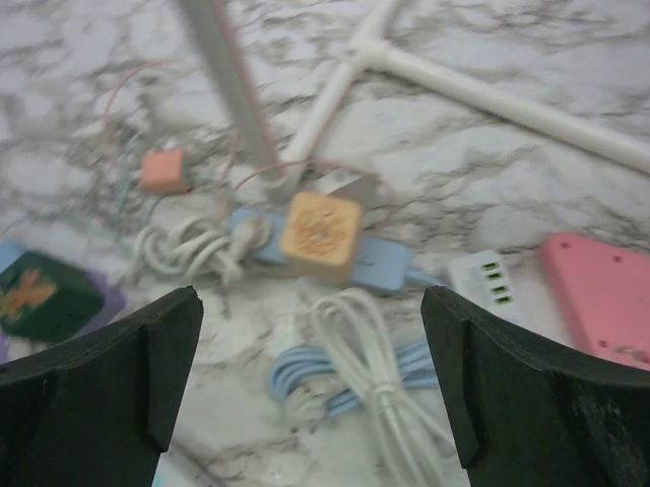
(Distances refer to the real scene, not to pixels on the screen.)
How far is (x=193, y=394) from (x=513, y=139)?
0.41m

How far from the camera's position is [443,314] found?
126 millimetres

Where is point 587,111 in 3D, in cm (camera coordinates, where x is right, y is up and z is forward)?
(27.7, 14.3, 42.0)

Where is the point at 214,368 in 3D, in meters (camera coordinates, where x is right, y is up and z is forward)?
(-0.106, -0.116, 0.373)

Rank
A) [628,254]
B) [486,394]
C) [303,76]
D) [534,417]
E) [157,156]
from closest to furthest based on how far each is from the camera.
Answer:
[534,417]
[486,394]
[628,254]
[157,156]
[303,76]

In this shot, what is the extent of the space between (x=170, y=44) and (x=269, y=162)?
284mm

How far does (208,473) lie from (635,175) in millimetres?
495

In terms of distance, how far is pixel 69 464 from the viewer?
2.93 inches

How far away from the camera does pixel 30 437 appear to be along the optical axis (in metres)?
0.07

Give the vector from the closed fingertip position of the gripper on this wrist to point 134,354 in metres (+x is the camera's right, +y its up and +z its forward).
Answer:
(-0.042, -0.007, -0.051)

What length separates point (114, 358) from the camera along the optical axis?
8.9 cm

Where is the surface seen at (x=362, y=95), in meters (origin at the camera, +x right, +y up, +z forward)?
(0.039, 0.169, 0.448)

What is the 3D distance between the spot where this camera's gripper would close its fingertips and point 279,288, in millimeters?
246

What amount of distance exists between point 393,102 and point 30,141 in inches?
16.85

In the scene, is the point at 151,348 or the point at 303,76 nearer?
the point at 151,348

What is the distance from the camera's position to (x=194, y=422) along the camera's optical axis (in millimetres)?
360

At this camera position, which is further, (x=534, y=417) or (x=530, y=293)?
(x=530, y=293)

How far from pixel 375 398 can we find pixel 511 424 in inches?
9.23

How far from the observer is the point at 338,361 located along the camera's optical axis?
0.31 m

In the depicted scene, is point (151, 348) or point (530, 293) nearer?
point (151, 348)

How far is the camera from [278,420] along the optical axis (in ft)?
1.16

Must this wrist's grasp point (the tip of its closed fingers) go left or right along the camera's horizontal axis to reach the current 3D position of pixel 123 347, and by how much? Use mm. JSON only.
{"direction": "left", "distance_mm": 42}

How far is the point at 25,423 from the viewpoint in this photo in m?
0.06

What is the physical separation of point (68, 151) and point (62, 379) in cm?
48.2

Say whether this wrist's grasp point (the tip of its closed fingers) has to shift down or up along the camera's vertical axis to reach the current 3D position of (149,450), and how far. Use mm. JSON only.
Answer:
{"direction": "down", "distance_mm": 36}

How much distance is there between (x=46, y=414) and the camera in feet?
0.22

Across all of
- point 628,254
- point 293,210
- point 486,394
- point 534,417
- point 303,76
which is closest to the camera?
point 534,417
